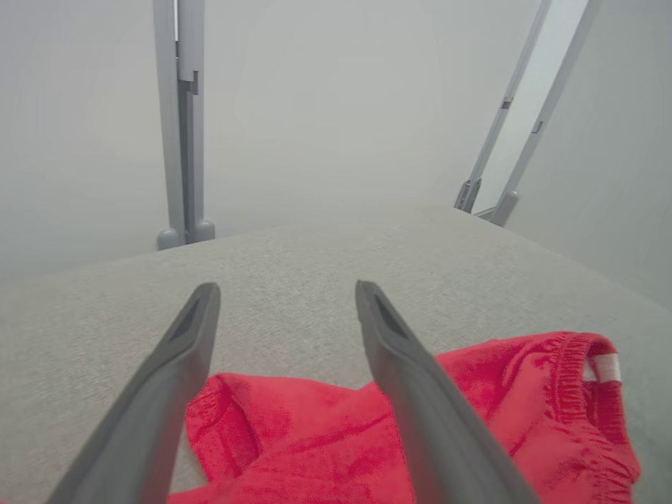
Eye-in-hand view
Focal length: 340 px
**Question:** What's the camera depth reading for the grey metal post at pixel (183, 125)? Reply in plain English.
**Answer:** Seen from the camera, the grey metal post at pixel (183, 125) lies at a depth of 55.2 cm.

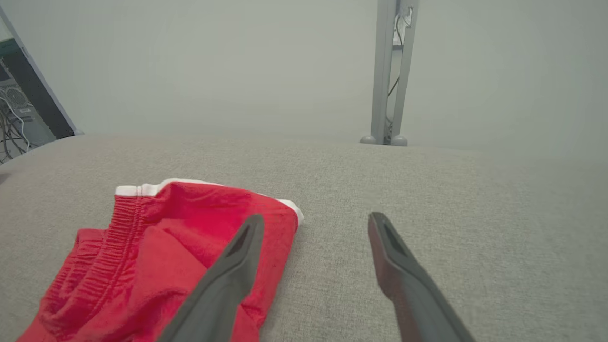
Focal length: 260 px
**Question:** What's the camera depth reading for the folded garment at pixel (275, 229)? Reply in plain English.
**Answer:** Seen from the camera, the folded garment at pixel (275, 229) lies at a depth of 18.2 cm.

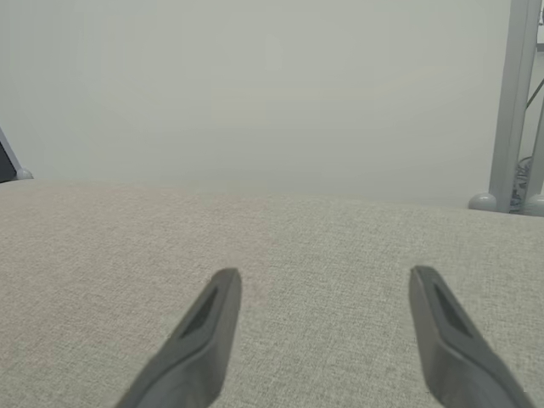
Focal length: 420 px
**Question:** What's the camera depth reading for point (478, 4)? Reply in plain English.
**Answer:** Seen from the camera, point (478, 4) lies at a depth of 48.5 cm.

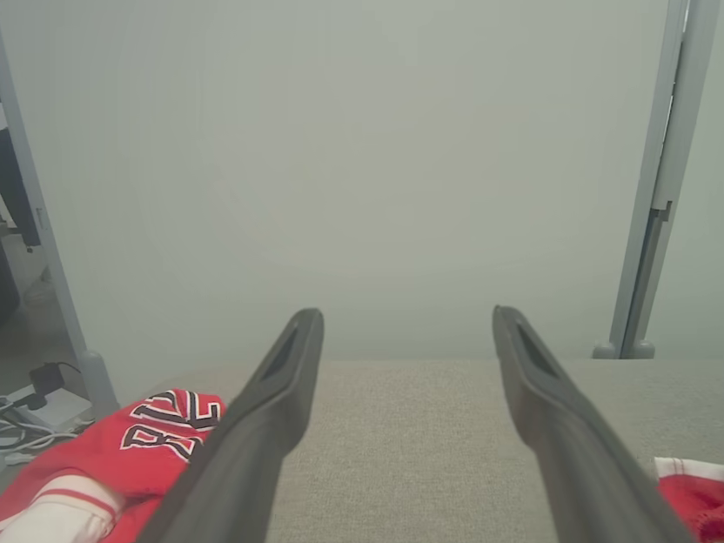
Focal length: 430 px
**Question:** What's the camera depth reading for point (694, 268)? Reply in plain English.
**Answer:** Seen from the camera, point (694, 268) lies at a depth of 67.6 cm.

